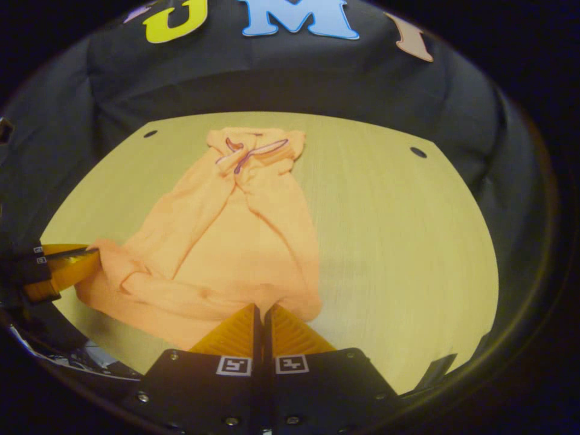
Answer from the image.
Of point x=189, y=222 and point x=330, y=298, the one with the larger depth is point x=189, y=222.
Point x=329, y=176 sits 33.3 cm from the camera.
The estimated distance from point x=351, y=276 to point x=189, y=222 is 22.3 cm.
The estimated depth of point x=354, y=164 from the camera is 36.6 cm.
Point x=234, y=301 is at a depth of 17.0 cm.
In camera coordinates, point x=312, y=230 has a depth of 24.8 cm.
